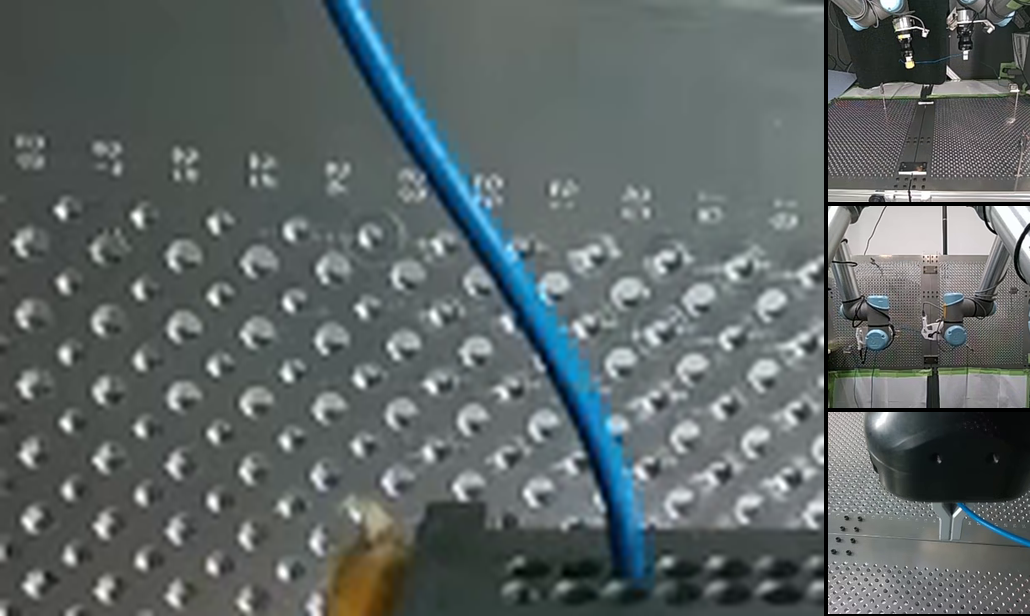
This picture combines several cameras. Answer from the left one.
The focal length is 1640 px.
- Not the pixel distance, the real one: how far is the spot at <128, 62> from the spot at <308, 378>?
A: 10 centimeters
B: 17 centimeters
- A
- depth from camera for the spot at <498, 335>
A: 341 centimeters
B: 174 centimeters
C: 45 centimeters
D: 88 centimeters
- C
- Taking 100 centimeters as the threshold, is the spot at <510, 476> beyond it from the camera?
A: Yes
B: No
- B
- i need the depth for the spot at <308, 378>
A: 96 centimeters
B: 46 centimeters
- B
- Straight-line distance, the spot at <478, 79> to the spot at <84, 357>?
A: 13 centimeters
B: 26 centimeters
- A
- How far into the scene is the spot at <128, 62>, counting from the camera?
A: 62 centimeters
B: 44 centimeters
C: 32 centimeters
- B
